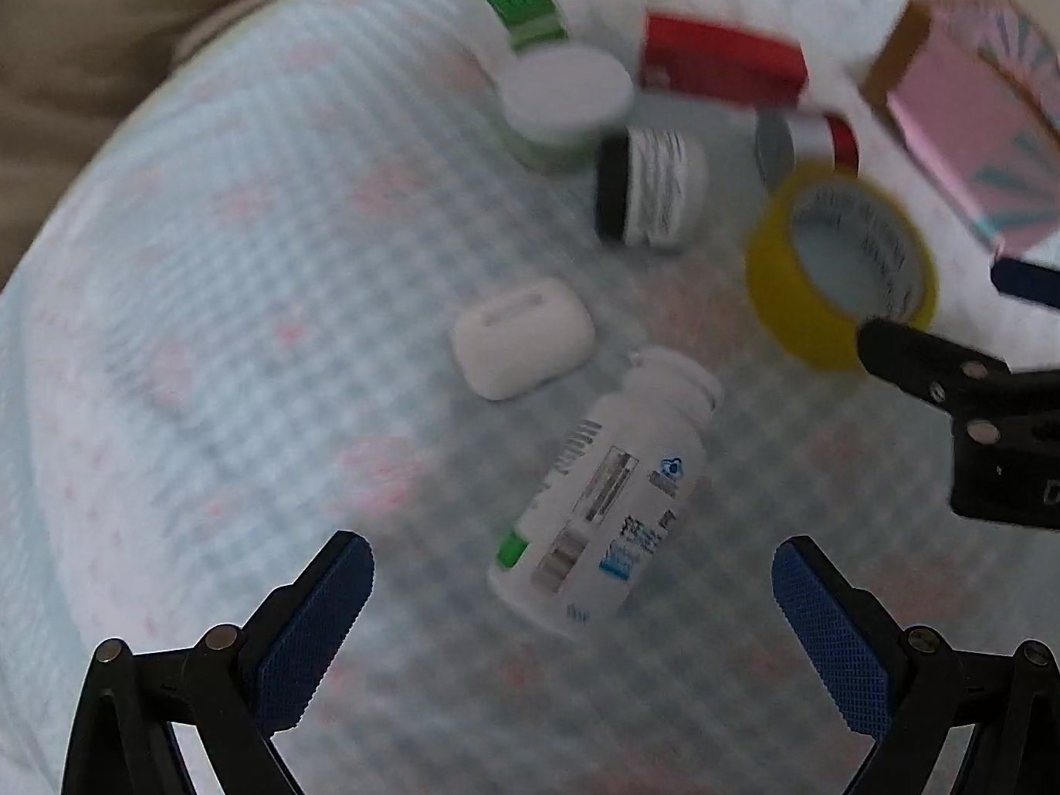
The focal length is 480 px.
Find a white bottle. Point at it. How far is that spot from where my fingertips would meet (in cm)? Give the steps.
Where the fingertips would meet: pixel (571, 530), depth: about 13.1 cm
White bottle: pixel (611, 500), depth: about 17.0 cm
Ahead = object depth - fingertip depth = 17.0 - 13.1 = 3.9 cm
Right of the fingertips: about 1.4 cm
Down from the fingertips: about -0.1 cm
Distance = sqrt(ahead^2 + right^2 + down^2) = sqrt(3.9^2 + 1.4^2 + (-0.1)^2) = 4.1 cm
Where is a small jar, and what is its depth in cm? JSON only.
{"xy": [649, 172], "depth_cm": 19.9}
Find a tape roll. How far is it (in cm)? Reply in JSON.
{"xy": [838, 256], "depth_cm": 24.1}
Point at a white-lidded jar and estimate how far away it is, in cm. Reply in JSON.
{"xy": [563, 96], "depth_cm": 22.5}
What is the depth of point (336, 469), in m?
0.212
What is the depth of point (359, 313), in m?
0.232
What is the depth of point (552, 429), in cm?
21.7
